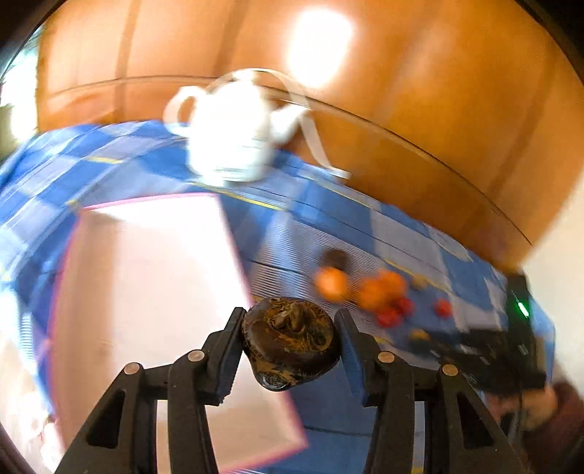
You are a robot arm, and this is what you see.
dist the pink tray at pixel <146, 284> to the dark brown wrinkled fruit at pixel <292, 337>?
The distance is about 18.1 cm.
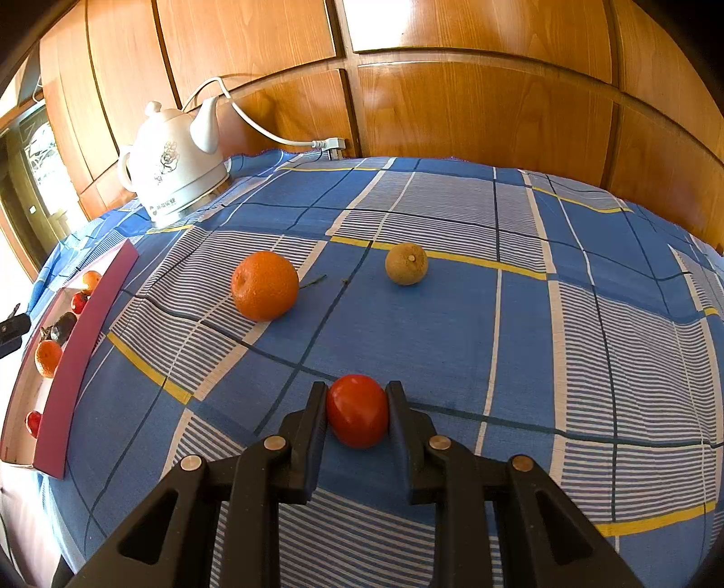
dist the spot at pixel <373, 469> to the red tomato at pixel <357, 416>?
The distance is about 2.5 cm.
